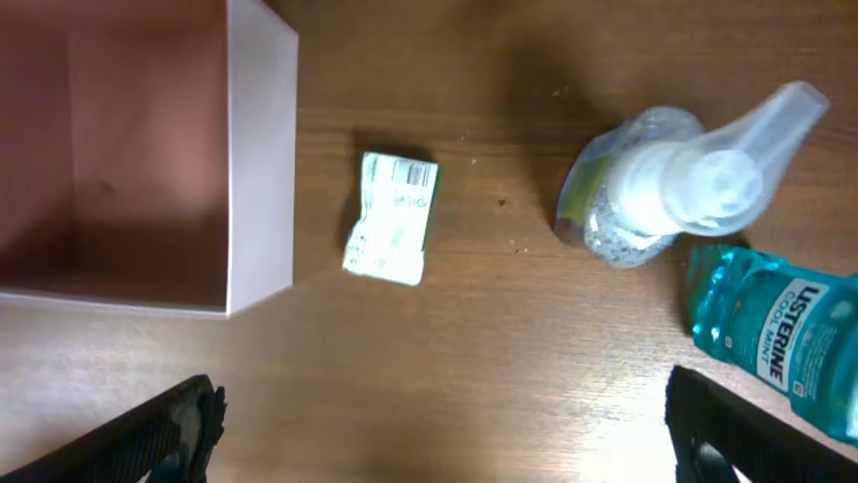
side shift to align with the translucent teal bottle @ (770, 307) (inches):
right by 8
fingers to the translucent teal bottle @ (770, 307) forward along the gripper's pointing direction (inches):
5
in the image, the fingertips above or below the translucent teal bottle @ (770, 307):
below
